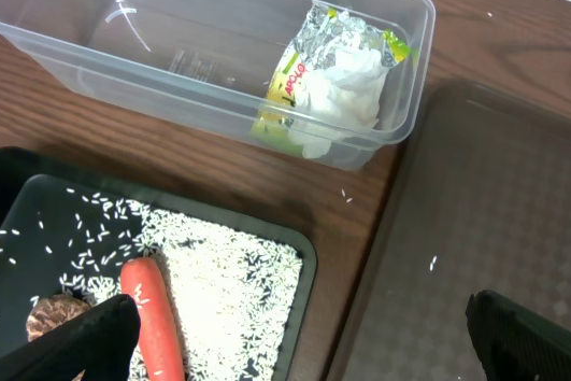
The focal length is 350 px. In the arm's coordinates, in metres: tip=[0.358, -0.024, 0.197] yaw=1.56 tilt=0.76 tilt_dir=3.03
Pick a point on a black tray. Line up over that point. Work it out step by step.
Black tray: pixel (14, 196)
Spot straight below the gripper: (277, 301)
Gap right in the image ~ -0.224 m
Gap up in the image ~ 0.081 m
Image right, in the arm's axes = (cos(yaw), sin(yaw)) = (cos(1.56), sin(1.56)) = (0.011, 1.000)
Image up, in the arm's axes = (-sin(yaw), cos(yaw)) = (-1.000, 0.011)
Move = gap right * image right + gap up * image up = -0.224 * (0.011, 1.000) + 0.081 * (-1.000, 0.011) = (-0.083, -0.223) m
New position = tip + move = (0.358, -0.024) + (-0.083, -0.223) = (0.275, -0.247) m
Distance to move = sqrt((-0.083)**2 + (-0.223)**2) = 0.238 m
Already lined up (within 0.02 m)? 0.238 >= 0.02, so no
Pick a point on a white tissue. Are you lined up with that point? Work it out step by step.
White tissue: pixel (339, 92)
Spot straight below the gripper: (277, 301)
Gap right in the image ~ 0.041 m
Gap up in the image ~ 0.158 m
Image right, in the arm's axes = (cos(yaw), sin(yaw)) = (cos(1.56), sin(1.56)) = (0.011, 1.000)
Image up, in the arm's axes = (-sin(yaw), cos(yaw)) = (-1.000, 0.011)
Move = gap right * image right + gap up * image up = 0.041 * (0.011, 1.000) + 0.158 * (-1.000, 0.011) = (-0.158, 0.043) m
New position = tip + move = (0.358, -0.024) + (-0.158, 0.043) = (0.200, 0.019) m
Distance to move = sqrt((-0.158)**2 + 0.043**2) = 0.164 m
Lined up (within 0.02 m)? 0.164 >= 0.02, so no
